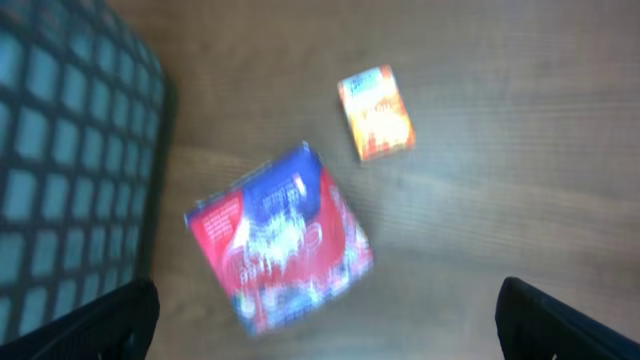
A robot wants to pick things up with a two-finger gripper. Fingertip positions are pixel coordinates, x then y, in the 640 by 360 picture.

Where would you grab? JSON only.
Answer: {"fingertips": [[339, 132], [410, 106]]}

